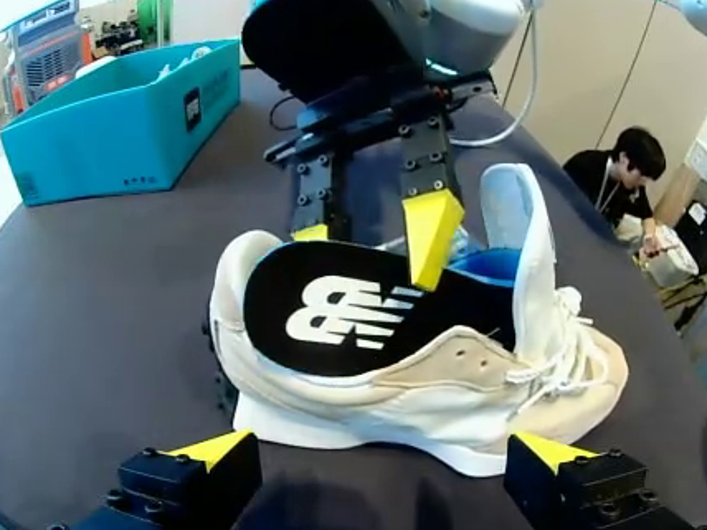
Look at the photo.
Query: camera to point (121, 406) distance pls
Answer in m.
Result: Point (121, 406) sits about 0.198 m away.
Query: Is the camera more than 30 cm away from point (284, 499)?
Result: nope
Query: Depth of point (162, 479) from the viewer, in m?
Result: I'd say 0.057 m.
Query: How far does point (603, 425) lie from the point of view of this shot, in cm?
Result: Approximately 21.3 cm.
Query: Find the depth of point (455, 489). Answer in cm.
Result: Somewhere near 18.1 cm.
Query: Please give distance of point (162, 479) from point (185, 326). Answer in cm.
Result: About 21.9 cm.
